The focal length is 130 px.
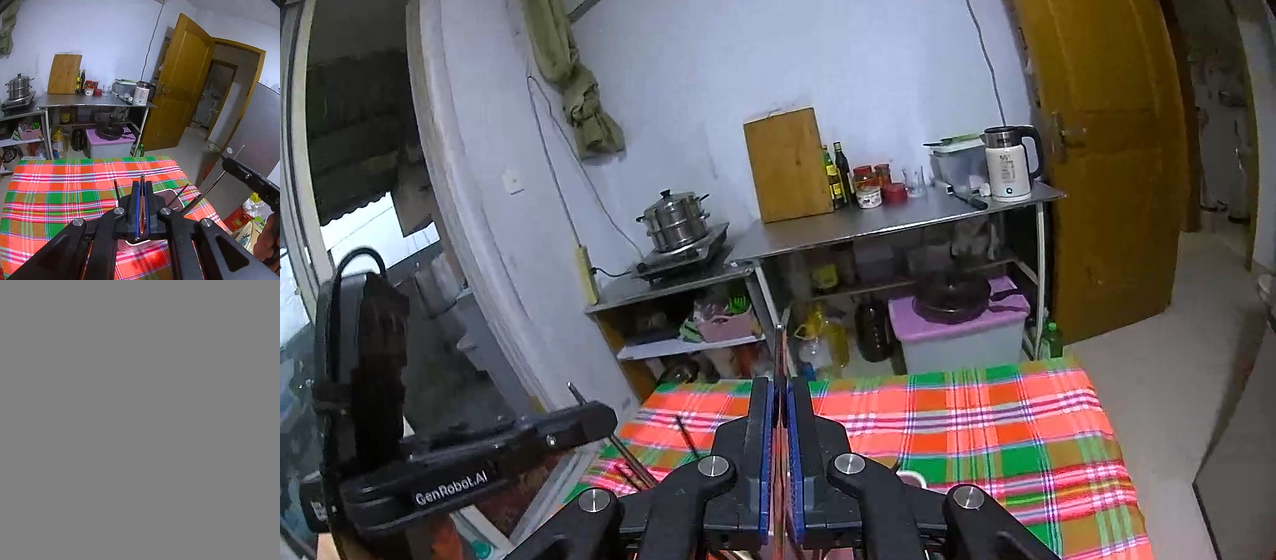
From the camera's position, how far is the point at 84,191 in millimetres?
382

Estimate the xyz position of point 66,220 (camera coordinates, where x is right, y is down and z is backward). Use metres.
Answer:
(-0.208, 0.218, -0.274)

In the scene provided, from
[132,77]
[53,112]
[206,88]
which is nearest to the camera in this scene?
[53,112]

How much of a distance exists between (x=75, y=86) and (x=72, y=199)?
1.260 meters

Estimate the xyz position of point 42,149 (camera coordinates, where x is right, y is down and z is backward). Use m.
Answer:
(-1.037, 0.082, -1.115)

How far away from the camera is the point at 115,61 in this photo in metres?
1.358

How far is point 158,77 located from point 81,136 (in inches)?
47.97

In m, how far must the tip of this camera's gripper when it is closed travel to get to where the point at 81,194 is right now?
0.332

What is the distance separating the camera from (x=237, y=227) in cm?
89.9

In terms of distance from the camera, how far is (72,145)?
5.215 feet

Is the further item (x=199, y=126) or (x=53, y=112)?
(x=199, y=126)

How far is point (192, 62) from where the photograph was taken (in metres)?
1.437

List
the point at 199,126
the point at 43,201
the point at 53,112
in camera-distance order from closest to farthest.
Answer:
the point at 43,201 < the point at 53,112 < the point at 199,126

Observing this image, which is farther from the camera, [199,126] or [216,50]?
[199,126]

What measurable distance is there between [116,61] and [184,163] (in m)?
1.713

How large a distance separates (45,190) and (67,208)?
0.358 feet

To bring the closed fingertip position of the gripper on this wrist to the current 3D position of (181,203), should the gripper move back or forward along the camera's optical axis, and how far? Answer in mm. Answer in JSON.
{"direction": "forward", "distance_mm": 153}

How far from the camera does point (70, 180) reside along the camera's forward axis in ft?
1.352

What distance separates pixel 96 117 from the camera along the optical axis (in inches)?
59.18

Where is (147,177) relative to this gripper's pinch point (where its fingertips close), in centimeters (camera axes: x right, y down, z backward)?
(2.8, 10.7, -39.1)

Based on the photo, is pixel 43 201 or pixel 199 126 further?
pixel 199 126

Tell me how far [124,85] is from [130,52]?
18.88 inches

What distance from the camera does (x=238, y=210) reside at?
926 millimetres

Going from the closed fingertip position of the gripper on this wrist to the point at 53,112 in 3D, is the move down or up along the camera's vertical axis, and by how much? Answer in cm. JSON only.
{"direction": "up", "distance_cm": 35.2}

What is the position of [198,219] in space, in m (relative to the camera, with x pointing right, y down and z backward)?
(0.210, 0.280, -0.376)

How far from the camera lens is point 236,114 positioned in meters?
2.232

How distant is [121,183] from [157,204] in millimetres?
395
